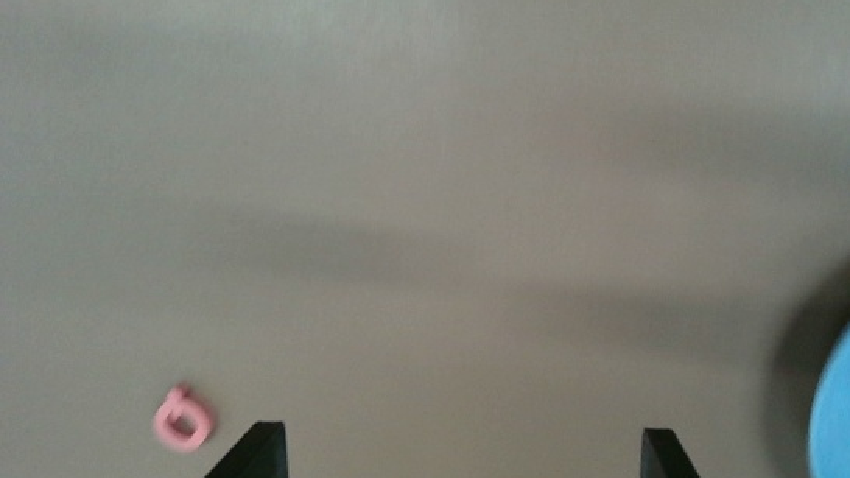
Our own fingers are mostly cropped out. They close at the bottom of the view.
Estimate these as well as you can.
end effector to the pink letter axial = 0.182 m
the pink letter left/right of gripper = left
